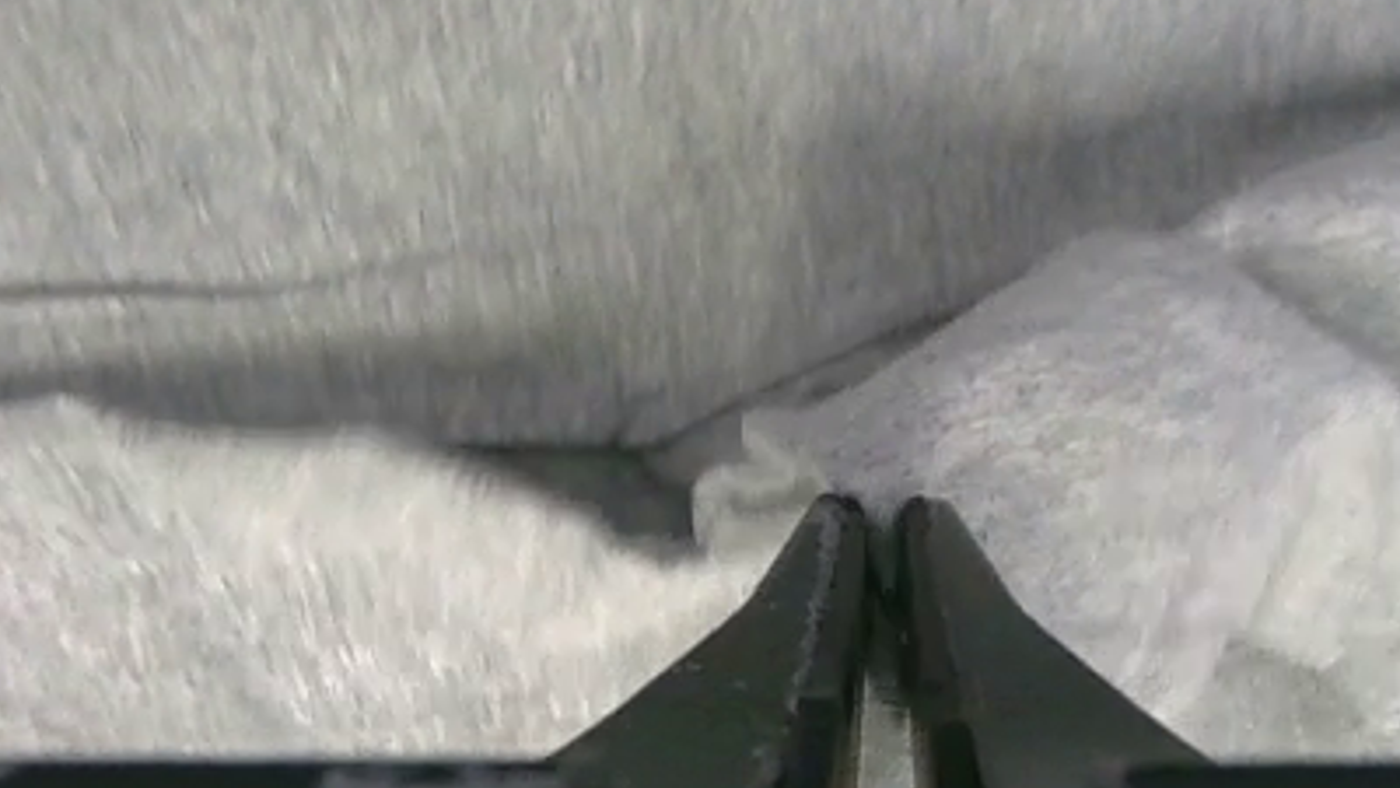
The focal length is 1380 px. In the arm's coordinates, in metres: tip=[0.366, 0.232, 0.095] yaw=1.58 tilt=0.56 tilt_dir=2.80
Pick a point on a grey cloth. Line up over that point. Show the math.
Grey cloth: at (1359, 92)
Going straight down, the gripper lands at: (852, 468)
Offset right in the image: about 0.099 m
Offset up in the image: about 0.030 m
Image right, in the arm's axes = (cos(yaw), sin(yaw)) = (cos(1.58), sin(1.58)) = (-0.009, 1.000)
Image up, in the arm's axes = (-sin(yaw), cos(yaw)) = (-1.000, -0.009)
Move = offset right * image right + offset up * image up = 0.099 * (-0.009, 1.000) + 0.030 * (-1.000, -0.009) = (-0.031, 0.099) m
New position = tip + move = (0.366, 0.232) + (-0.031, 0.099) = (0.335, 0.331) m
Distance to move = sqrt((-0.031)^2 + 0.099^2) = 0.104 m
Lined up before moving (within 0.02 m)? 0.104 >= 0.02, so no
